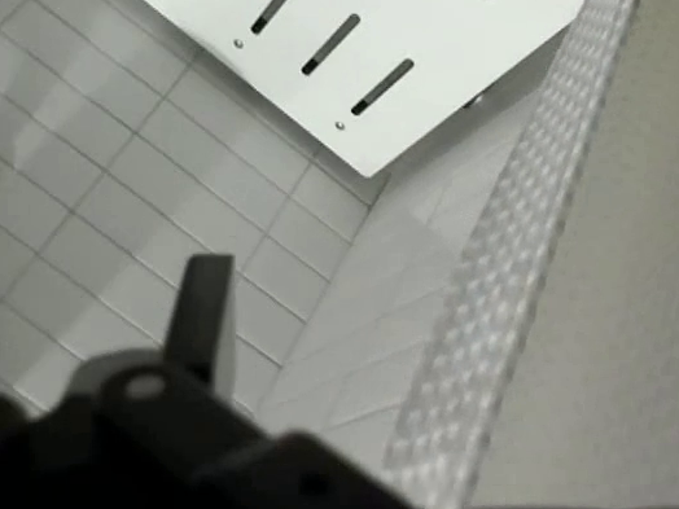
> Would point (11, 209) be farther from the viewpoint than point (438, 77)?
no
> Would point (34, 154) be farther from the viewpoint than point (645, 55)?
yes
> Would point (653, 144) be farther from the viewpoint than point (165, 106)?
no
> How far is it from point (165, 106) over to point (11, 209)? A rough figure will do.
287 millimetres
